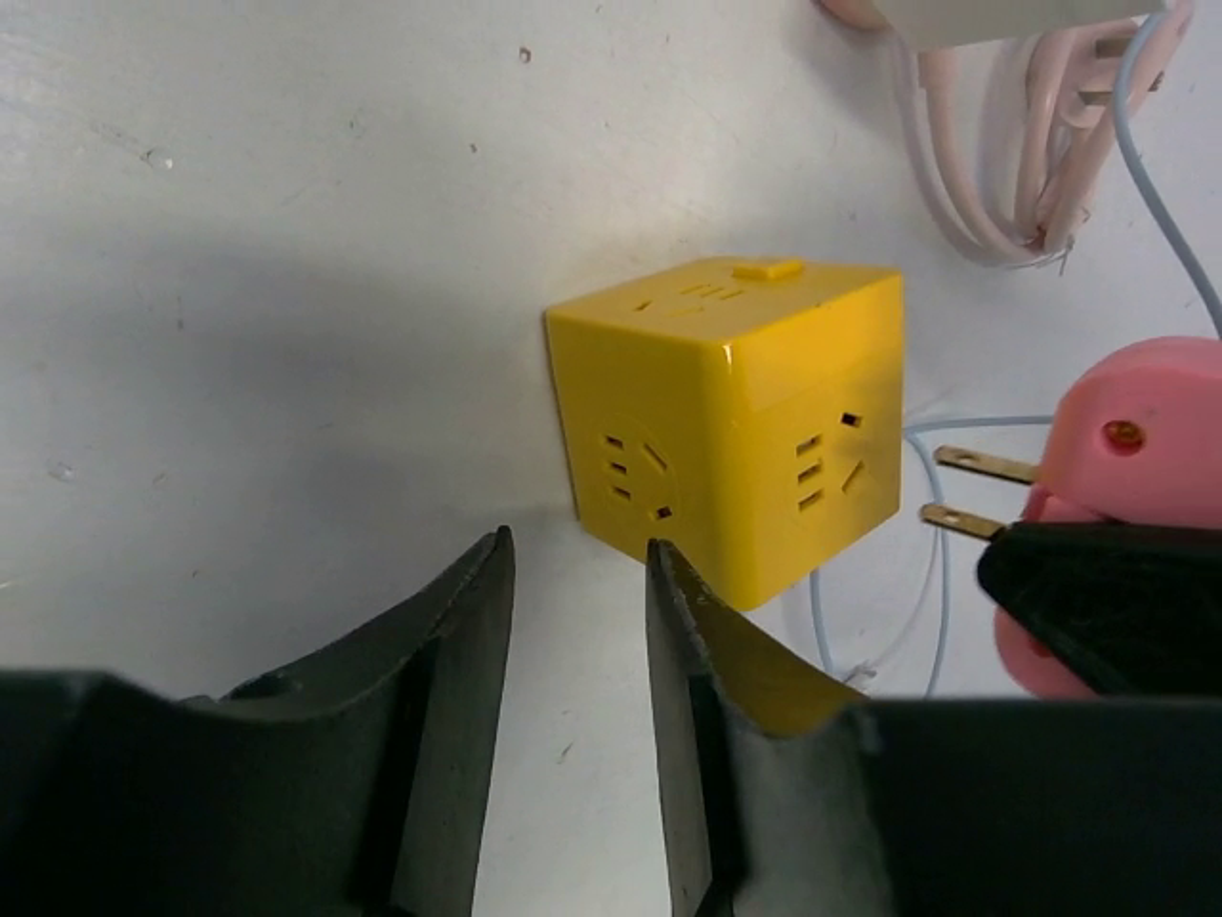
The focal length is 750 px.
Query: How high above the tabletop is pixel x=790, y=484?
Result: Pixel x=790, y=484 is 59 millimetres above the tabletop.
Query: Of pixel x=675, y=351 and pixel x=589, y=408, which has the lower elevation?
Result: The one that's lower is pixel x=589, y=408.
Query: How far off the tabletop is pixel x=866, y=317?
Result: Relative to the tabletop, the height of pixel x=866, y=317 is 59 millimetres.
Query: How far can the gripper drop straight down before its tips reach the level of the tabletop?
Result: The tool tip's height over the tabletop is 37 millimetres.
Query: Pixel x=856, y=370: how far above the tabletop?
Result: Relative to the tabletop, the height of pixel x=856, y=370 is 59 millimetres.
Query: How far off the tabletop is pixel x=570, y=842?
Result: Relative to the tabletop, the height of pixel x=570, y=842 is 0 millimetres.
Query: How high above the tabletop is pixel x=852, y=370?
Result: Pixel x=852, y=370 is 59 millimetres above the tabletop.
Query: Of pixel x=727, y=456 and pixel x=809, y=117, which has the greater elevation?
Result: The one that's higher is pixel x=727, y=456.
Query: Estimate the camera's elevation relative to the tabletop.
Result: The lens's height over the tabletop is 149 millimetres.
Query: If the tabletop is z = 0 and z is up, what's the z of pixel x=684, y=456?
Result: Relative to the tabletop, the height of pixel x=684, y=456 is 47 millimetres.
